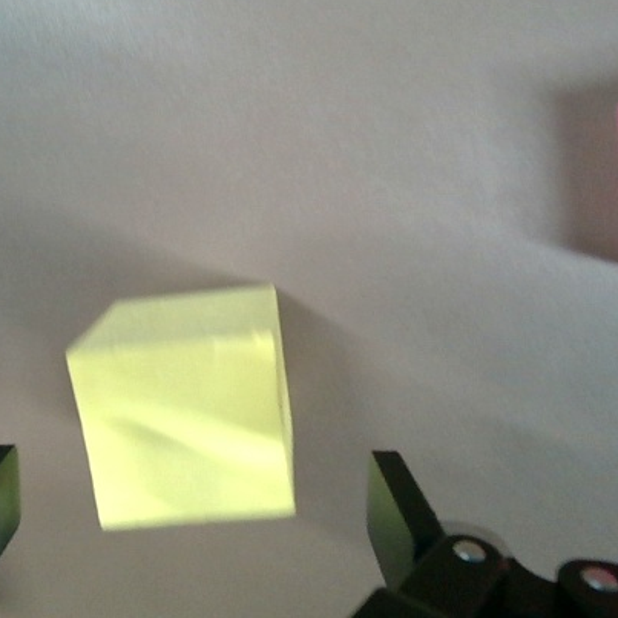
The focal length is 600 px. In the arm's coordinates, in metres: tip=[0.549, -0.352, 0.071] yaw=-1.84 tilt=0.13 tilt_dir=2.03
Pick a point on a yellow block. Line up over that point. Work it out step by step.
Yellow block: at (184, 413)
Spot straight below the gripper: (203, 449)
Error right in the image ≈ -0.005 m
Error up in the image ≈ 0.012 m
Image right, in the arm's axes = (cos(yaw), sin(yaw)) = (cos(-1.84), sin(-1.84)) = (-0.266, -0.964)
Image up, in the arm's axes = (-sin(yaw), cos(yaw)) = (0.964, -0.266)
Move = error right × image right + error up × image up = -0.005 × (-0.266, -0.964) + 0.012 × (0.964, -0.266) = (0.013, 0.002) m
New position = tip + move = (0.549, -0.352) + (0.013, 0.002) = (0.562, -0.350) m
Length of the move = √(0.013² + 0.002²) = 0.013 m
Lined up already (within 0.02 m)? 0.013 < 0.02, so yes
